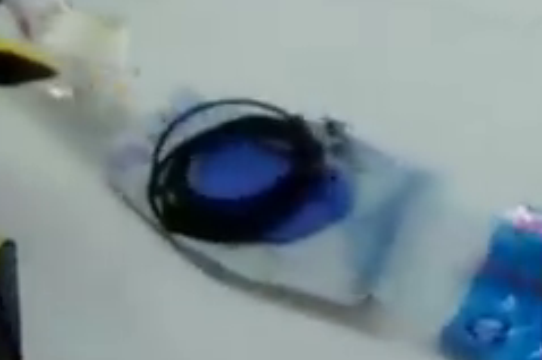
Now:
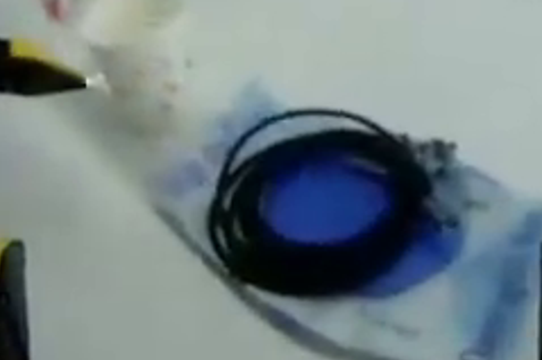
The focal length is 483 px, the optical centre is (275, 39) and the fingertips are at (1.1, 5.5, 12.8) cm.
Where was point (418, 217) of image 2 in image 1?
[311, 177]
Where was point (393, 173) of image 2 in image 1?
[295, 147]
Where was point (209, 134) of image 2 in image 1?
[151, 126]
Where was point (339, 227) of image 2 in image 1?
[248, 188]
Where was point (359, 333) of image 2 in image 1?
[266, 271]
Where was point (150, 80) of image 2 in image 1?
[104, 85]
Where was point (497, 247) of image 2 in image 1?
[380, 203]
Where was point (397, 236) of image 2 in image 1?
[295, 193]
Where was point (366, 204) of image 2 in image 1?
[270, 170]
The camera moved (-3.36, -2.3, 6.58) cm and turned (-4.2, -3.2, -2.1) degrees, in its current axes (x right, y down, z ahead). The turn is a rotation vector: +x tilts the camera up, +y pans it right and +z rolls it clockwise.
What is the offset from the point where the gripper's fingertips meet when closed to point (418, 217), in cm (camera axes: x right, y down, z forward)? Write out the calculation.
Same point in image 1: (311, 177)
Lens distortion: too large to triangulate
Estimated depth ≈ 21.3 cm
Right of the camera ≈ 6.8 cm
Down from the camera ≈ 8.5 cm
From the fingertips = (right, down, depth) - fingertips = (6.8, 8.5, 21.3) - (1.1, 5.5, 12.8) = (5.7, 3.0, 8.5) cm
If I closed now, would that point be between the fingertips? no
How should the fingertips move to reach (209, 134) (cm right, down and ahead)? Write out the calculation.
Same point in image 1: (151, 126)
Lens distortion: small
Without the rotation = (151, 126) rotated by (4.2, 3.2, 2.1) degrees = (178, 85)
Shift in y = 85 - 134 = -49 px
Pixels from centre = 85 - 39 = 46 px
Depth = (focal length × move down - pixels from centre × move ahead) / shift = (483 × (-2.3) - 46 × 6.58) / (-49) = (-1110.9 - 302.68) / (-49) = -1413.58 / (-49) = 28.8 cm
Right of the camera ≈ -4.0 cm
Down from the camera ≈ 5.8 cm
From the fingertips = (right, down, depth) - fingertips = (-4.0, 5.8, 28.8) - (1.1, 5.5, 12.8) = (-5.1, 0.3, 16.0) cm
If I closed now, would that point be between the fingertips? no
